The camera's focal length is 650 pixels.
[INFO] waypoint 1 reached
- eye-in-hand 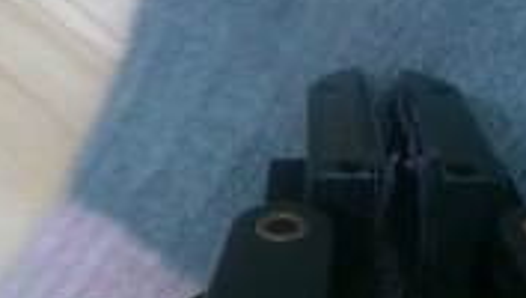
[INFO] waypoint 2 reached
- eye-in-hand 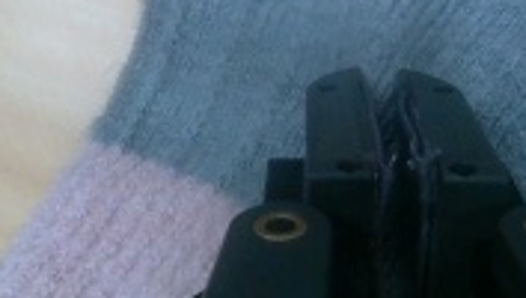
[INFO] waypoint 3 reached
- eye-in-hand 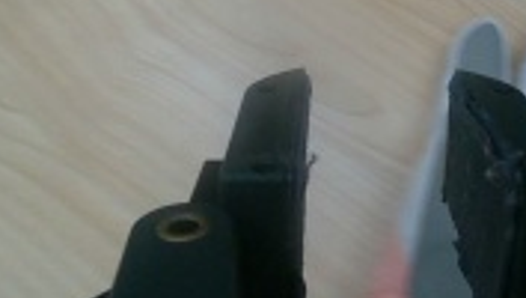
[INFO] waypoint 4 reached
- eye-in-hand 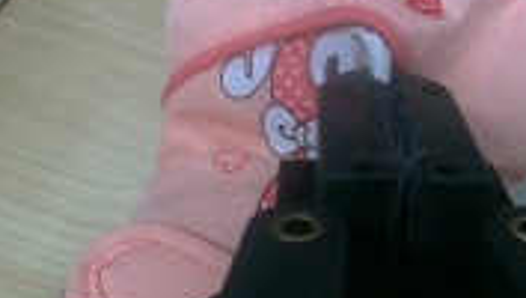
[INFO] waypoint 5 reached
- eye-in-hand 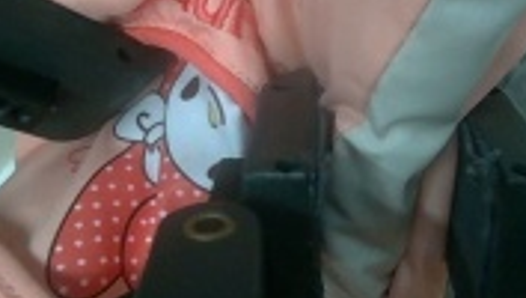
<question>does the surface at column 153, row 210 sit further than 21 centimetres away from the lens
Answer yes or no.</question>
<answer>No</answer>
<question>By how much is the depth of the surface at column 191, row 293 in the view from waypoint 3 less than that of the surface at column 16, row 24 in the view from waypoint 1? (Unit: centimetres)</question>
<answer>8.5 centimetres</answer>
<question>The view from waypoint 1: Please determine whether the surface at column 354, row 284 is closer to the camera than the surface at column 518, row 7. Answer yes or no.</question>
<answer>Yes</answer>
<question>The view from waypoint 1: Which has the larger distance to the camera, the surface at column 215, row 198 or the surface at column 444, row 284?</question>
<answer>The surface at column 215, row 198</answer>
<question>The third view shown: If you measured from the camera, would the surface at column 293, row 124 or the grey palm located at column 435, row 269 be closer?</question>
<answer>The surface at column 293, row 124</answer>
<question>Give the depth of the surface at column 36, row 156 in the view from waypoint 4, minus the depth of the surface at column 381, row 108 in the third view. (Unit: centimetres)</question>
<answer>5.8 centimetres</answer>
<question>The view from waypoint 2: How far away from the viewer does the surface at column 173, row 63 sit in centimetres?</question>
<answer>11.8 centimetres</answer>
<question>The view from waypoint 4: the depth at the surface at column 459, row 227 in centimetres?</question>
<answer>7.8 centimetres</answer>
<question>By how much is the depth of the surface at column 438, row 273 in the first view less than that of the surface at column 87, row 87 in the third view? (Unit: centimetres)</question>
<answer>19.0 centimetres</answer>
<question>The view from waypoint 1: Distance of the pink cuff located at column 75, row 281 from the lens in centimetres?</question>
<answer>12.9 centimetres</answer>
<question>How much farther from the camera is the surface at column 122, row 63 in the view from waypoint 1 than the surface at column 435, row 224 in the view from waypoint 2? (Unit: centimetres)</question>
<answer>6.8 centimetres</answer>
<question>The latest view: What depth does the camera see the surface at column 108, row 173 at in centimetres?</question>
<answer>10.1 centimetres</answer>
